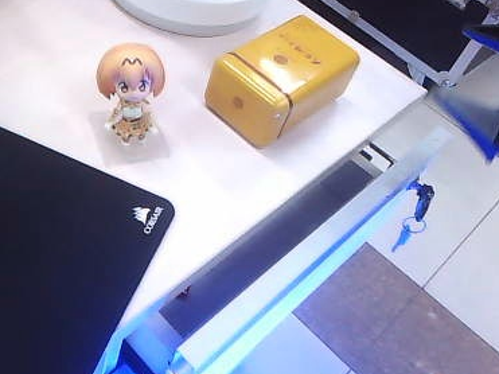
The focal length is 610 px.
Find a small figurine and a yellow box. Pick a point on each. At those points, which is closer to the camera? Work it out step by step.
Small figurine: at (132, 76), depth ≈ 48.0 cm
Yellow box: at (272, 82), depth ≈ 55.0 cm
Comparison: 48.0 < 55.0
Closer: small figurine
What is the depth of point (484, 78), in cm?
202.7
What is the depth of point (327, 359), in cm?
126.3
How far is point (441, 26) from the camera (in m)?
1.711
